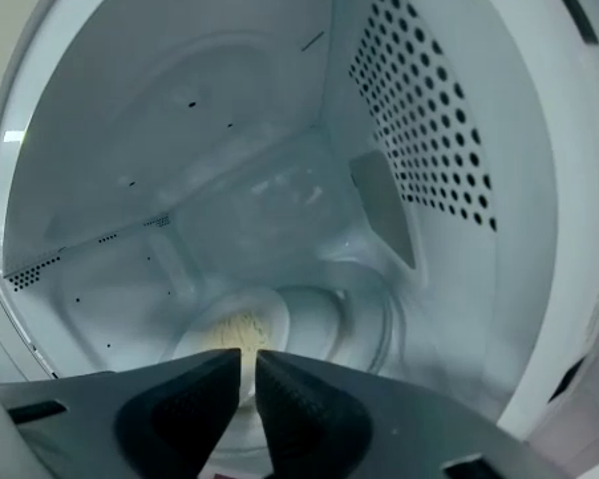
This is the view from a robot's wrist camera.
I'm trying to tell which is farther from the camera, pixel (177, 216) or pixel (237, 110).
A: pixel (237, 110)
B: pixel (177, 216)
B
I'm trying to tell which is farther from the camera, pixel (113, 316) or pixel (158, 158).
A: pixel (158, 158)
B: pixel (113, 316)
B
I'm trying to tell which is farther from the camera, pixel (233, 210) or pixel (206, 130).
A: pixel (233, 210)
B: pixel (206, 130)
A
